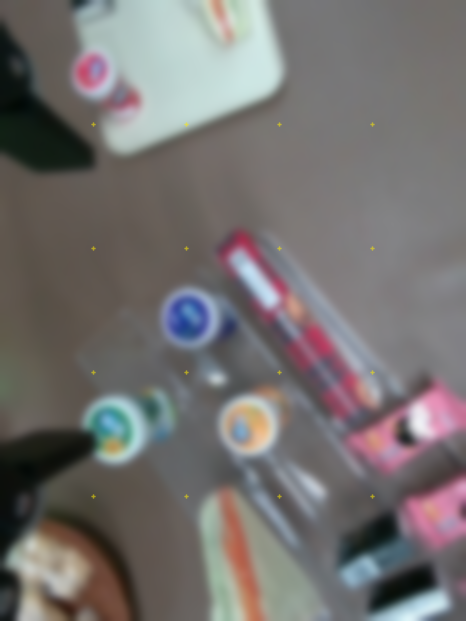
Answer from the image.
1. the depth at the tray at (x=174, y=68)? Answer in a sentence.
The estimated depth of the tray at (x=174, y=68) from the camera is 24.7 inches.
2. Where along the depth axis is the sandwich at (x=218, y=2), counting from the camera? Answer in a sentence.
The estimated depth of the sandwich at (x=218, y=2) from the camera is 23.0 inches.
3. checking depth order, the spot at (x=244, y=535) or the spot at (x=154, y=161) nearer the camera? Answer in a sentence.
Looking at the spot at (x=244, y=535) and the spot at (x=154, y=161), the camera sits closer to the spot at (x=244, y=535).
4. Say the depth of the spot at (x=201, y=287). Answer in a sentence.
The spot at (x=201, y=287) lies at roughly 23.6 inches from the camera.
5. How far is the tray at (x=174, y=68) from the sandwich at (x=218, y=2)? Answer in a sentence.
The tray at (x=174, y=68) and the sandwich at (x=218, y=2) are 3.8 inches apart.
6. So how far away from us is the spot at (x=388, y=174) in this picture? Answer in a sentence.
The estimated depth of the spot at (x=388, y=174) from the camera is 21.4 inches.
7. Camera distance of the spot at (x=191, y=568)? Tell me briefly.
The camera depth at the spot at (x=191, y=568) is 23.4 inches.
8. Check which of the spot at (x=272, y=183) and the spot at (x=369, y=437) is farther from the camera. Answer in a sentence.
Of the pair the spot at (x=272, y=183) and the spot at (x=369, y=437), the one farther out is the spot at (x=272, y=183).
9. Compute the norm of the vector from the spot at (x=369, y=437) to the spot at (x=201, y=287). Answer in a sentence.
Measured in 3D, the distance from the spot at (x=369, y=437) to the spot at (x=201, y=287) is 11.2 inches.
